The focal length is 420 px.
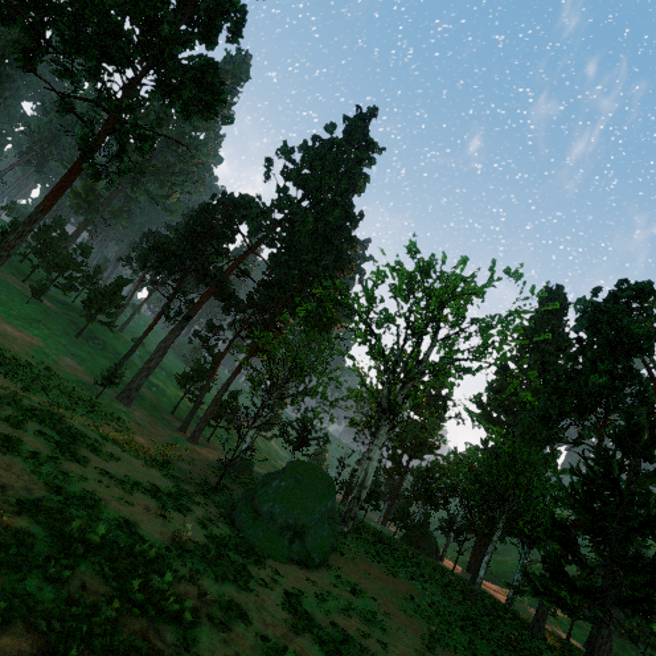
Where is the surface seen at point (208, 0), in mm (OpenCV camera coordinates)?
(-8784, -24376, 32474)

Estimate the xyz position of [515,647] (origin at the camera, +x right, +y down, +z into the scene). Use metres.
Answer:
(10.03, 17.04, 21.75)

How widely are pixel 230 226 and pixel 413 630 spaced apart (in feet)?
121

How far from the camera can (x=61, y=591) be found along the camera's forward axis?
30.8 ft

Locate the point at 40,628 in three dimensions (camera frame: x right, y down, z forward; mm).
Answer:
(-5185, 5469, 8006)

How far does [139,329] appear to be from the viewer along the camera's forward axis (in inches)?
3123

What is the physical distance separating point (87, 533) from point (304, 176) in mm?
42429

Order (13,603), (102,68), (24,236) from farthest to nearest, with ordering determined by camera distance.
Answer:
(102,68), (24,236), (13,603)

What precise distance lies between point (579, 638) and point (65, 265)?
6858cm

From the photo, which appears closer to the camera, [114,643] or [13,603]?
[13,603]

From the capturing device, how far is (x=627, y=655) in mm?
38272

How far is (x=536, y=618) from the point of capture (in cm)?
2398

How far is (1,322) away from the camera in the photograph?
125ft

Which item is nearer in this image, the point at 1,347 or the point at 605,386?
the point at 605,386

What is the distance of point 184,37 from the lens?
35327mm

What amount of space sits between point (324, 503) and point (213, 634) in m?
14.7

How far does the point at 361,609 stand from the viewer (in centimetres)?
1982

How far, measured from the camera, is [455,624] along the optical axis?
21422mm

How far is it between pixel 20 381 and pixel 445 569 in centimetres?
3161

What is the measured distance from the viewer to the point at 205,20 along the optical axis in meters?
32.9

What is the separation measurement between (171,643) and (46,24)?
3527 cm

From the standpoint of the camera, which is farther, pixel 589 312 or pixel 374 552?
pixel 589 312

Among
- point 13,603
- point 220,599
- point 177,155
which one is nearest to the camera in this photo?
point 13,603
